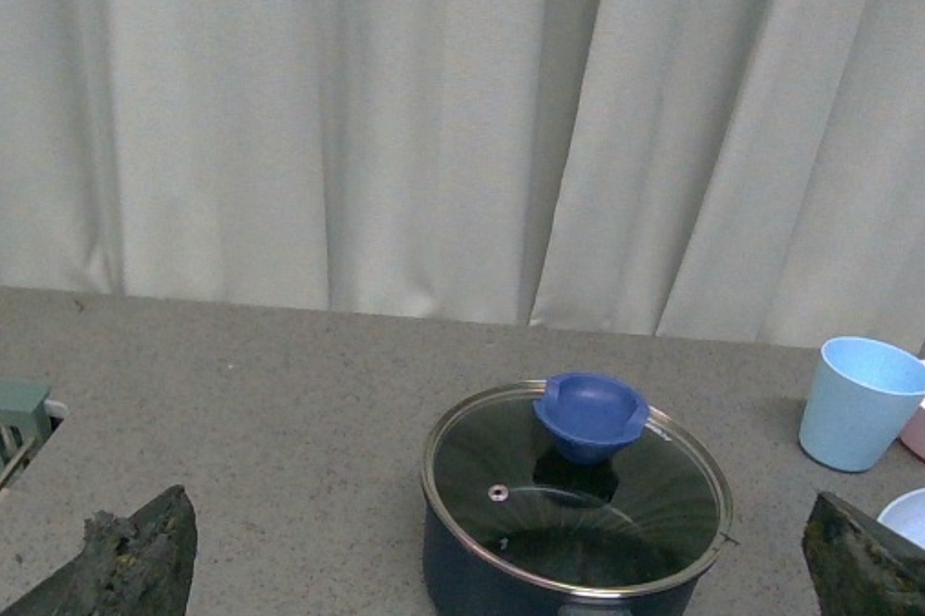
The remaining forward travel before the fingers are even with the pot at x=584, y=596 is 16.0 centimeters.
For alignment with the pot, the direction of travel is right.
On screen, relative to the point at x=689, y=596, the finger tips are higher.
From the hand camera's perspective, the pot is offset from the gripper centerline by 18.5 centimeters down.
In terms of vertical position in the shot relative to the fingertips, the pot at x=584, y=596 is further down.
